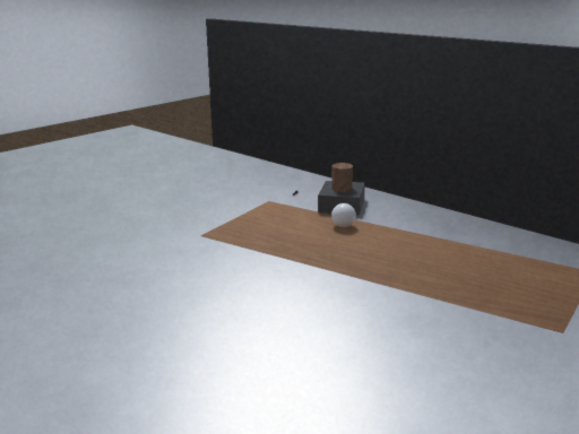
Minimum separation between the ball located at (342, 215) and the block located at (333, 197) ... 40 mm
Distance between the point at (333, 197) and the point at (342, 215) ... 86 mm
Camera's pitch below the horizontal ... 21°
